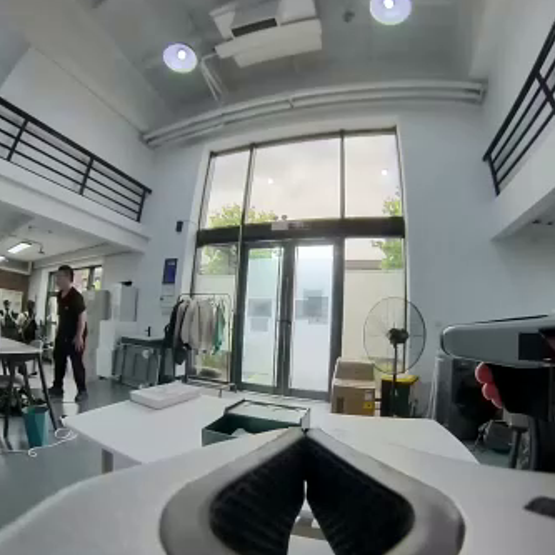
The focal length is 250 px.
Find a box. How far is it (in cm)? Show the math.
Pixel: (355, 377)
Opposite edges: (332, 385), (375, 388)
Apparent size = √((375 − 332)² + (388 − 385)²) = 43 px
Real size ≈ 49.2 cm
Depth = focal length × real size / apparent size = 250 × 49.2 / 43 = 286.0 cm
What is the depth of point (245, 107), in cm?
373.1
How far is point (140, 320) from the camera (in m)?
4.247
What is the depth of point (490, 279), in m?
2.969
